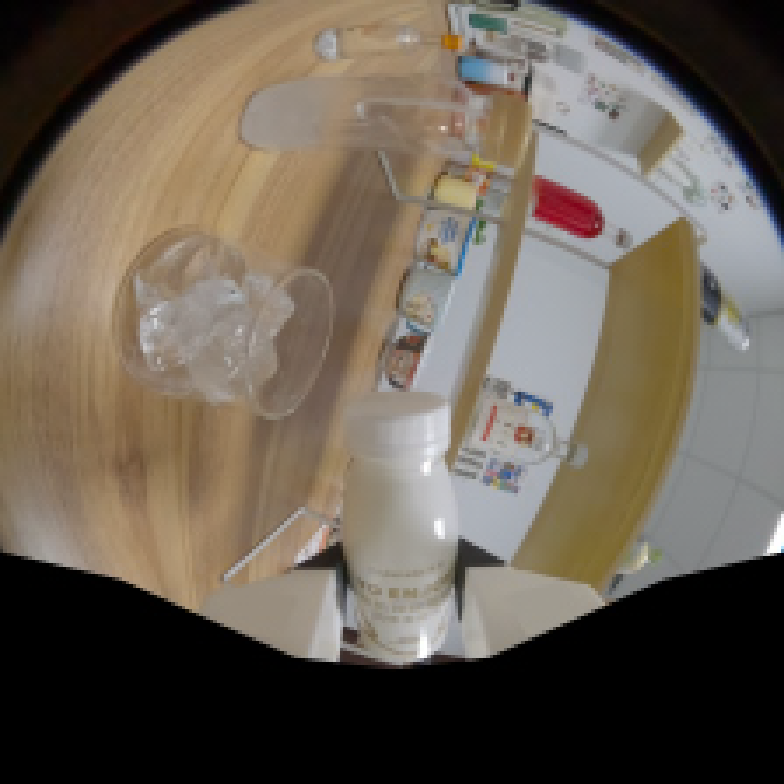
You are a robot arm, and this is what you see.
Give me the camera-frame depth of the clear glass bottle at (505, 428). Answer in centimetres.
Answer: 18.7 cm
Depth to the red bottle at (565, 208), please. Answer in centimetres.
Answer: 16.9 cm
